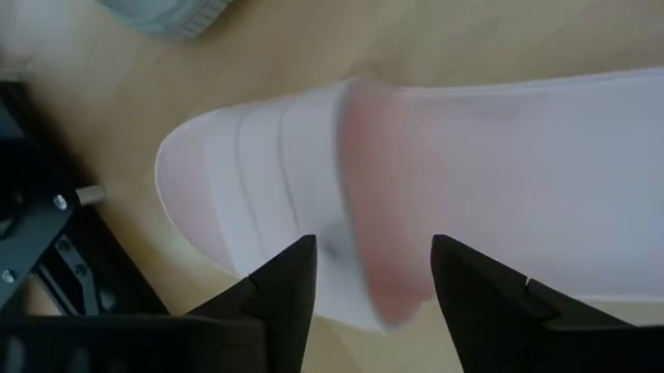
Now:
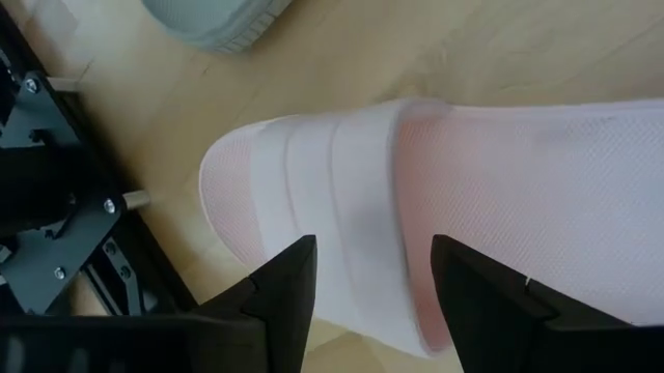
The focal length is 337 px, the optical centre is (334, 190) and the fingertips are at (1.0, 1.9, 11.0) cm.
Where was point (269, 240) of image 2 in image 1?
[227, 233]
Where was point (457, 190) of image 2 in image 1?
[407, 172]
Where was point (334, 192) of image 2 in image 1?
[283, 175]
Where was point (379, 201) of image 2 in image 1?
[327, 182]
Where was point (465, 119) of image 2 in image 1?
[412, 99]
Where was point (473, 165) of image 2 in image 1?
[421, 147]
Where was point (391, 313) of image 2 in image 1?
[347, 295]
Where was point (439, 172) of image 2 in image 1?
[390, 155]
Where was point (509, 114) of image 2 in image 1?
[454, 97]
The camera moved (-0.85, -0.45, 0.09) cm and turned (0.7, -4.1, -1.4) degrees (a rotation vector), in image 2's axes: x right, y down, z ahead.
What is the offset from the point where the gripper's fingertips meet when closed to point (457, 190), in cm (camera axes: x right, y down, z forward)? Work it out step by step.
In image 1: (407, 172)
Lens distortion: small
Corrected for the turn = (407, 172) rotated by (-0.7, 4.1, 1.4) degrees = (433, 178)
Parallax in x = 433 − 457 = -24 px
Pixels from centre = 433 − 334 = 99 px
Depth = (focal length × move right − pixels from centre × move ahead) / parallax = (337 × (-0.85) − 99 × 0.09) / (-24) = (-286.45 − 8.91) / (-24) = -295.36 / (-24) = 12.3 cm
Right of the camera = (x − centre x) × depth / focal length = (457 − 334) × 12.3 / 337 = 4.5 cm
Down from the camera = (y − centre y) × depth / focal length = (190 − 190) × 12.3 / 337 = 0.0 cm
From the fingertips = (right, down, depth) − fingertips = (4.5, 0.0, 12.3) − (1.0, 1.9, 11.0) = (3.5, -1.9, 1.3) cm
Between the fingers? no
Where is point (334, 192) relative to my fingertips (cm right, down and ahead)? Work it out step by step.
In image 1: (283, 175)
Lens distortion: small
Corrected for the turn = (283, 175) rotated by (-0.7, 4.1, 1.4) degrees = (308, 178)
Parallax in x = 308 − 334 = -26 px
Pixels from centre = 308 − 334 = -26 px
Depth = (focal length × move right − pixels from centre × move ahead) / parallax = (337 × (-0.85) − (-26) × 0.09) / (-26) = (-286.45 − (-2.34)) / (-26) = -284.11 / (-26) = 10.9 cm
Right of the camera = (x − centre x) × depth / focal length = (334 − 334) × 10.9 / 337 = 0.0 cm
Down from the camera = (y − centre y) × depth / focal length = (192 − 190) × 10.9 / 337 = 0.1 cm
From the fingertips = (right, down, depth) − fingertips = (0.0, 0.1, 10.9) − (1.0, 1.9, 11.0) = (-1.0, -1.8, -0.1) cm
Between the fingers? maybe
